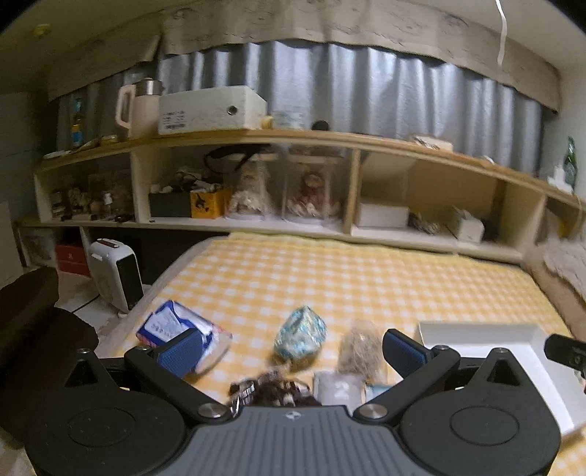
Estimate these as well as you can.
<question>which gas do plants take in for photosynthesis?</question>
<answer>carbon dioxide</answer>
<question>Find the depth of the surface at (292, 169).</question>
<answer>Around 829 mm.</answer>
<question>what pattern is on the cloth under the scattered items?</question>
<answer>yellow and white checks</answer>
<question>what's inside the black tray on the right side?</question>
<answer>the tray on the right is white, not black, and it looks empty.</answer>
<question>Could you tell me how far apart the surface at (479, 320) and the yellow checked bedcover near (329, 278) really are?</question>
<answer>Around 356 mm.</answer>
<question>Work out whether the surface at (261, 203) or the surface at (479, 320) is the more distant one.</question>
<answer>The surface at (261, 203).</answer>
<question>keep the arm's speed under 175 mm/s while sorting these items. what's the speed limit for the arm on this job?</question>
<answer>the arm has to stay under 175 mm/s.</answer>
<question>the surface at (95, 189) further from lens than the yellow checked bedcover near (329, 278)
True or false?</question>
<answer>True.</answer>
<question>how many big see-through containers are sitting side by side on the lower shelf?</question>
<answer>two</answer>
